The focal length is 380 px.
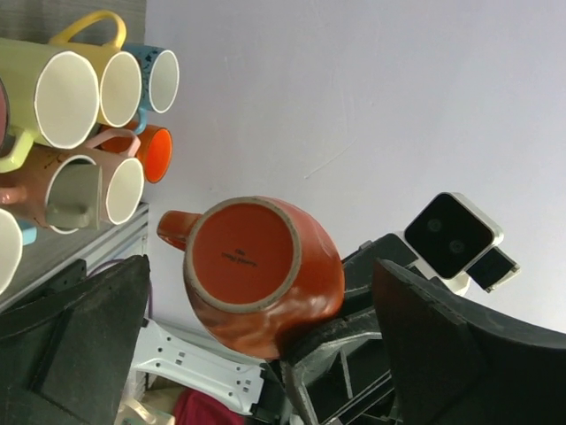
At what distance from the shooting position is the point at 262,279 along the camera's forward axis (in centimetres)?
11.7

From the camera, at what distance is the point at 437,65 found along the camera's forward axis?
0.592 metres

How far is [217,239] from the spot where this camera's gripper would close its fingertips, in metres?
0.030

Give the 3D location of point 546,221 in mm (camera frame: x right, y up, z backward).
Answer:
(439, -16, -655)

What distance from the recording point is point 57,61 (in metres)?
0.300

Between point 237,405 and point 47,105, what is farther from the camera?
point 237,405

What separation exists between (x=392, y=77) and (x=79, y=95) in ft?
1.502

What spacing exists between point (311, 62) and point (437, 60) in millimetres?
190

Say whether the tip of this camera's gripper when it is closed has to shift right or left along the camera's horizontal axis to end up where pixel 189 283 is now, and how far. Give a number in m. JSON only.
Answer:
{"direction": "left", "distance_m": 0.020}

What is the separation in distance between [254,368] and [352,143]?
39.2 centimetres

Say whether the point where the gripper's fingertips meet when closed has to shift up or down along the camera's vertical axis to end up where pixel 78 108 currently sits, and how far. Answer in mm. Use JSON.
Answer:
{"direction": "up", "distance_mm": 116}

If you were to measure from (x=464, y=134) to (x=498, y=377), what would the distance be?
626mm

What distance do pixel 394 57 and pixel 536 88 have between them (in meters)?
0.212

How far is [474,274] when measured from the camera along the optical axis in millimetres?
233

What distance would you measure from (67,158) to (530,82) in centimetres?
63.0

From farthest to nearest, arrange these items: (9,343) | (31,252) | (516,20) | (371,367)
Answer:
(516,20) → (31,252) → (371,367) → (9,343)

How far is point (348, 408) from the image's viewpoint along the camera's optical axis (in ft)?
0.616

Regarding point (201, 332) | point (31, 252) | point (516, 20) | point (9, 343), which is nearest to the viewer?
point (9, 343)

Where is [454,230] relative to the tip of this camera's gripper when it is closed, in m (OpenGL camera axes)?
(0.113, 0.008, -0.087)

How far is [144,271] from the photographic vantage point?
0.460 feet

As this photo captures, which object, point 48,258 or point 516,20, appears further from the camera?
point 516,20

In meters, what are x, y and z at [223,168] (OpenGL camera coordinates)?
(-0.112, 0.082, -0.711)

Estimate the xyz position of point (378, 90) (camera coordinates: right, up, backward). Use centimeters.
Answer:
(15.1, 19.4, -61.8)

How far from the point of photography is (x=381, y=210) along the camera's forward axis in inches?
27.25

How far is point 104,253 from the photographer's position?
2.149 feet

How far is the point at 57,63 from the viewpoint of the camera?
30.2 centimetres

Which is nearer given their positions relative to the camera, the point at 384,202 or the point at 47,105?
the point at 47,105
